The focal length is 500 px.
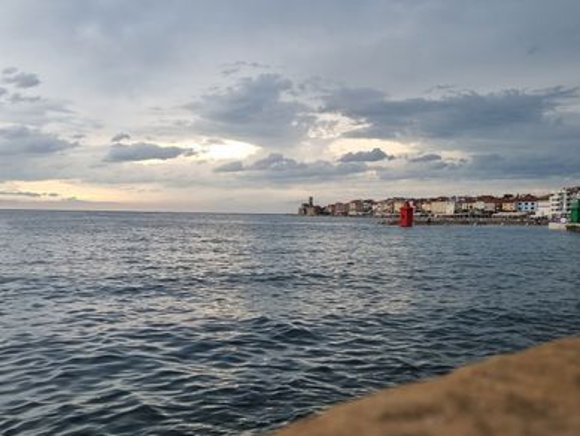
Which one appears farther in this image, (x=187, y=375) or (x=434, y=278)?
(x=434, y=278)

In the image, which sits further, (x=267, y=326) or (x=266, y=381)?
(x=267, y=326)

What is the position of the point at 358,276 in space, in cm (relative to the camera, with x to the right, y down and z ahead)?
(448, 402, 3410)

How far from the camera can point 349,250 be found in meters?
60.9

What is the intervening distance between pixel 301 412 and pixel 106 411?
391cm

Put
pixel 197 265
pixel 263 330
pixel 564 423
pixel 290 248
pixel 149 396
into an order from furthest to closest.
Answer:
1. pixel 290 248
2. pixel 197 265
3. pixel 263 330
4. pixel 149 396
5. pixel 564 423

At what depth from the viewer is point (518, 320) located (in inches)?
803

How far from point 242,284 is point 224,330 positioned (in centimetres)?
1214

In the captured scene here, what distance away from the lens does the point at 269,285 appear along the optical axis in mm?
29020

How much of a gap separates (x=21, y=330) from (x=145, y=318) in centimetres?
449

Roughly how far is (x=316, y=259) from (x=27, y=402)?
39.3 m

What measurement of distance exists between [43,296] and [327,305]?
1375cm

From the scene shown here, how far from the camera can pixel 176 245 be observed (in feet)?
210

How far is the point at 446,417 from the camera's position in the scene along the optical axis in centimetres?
279

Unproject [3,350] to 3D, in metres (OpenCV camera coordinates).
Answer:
(-8.46, 3.92, 13.80)

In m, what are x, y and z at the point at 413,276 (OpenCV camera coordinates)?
(8.16, 4.04, 34.60)

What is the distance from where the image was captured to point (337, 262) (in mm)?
45273

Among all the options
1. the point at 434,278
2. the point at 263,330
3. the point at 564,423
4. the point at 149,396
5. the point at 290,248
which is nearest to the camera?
the point at 564,423

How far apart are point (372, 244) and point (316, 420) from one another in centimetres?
7166

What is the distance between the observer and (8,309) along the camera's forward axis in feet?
64.7

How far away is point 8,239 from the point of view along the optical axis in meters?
65.3

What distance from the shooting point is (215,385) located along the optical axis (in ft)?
36.9

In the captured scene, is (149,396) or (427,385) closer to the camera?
(427,385)
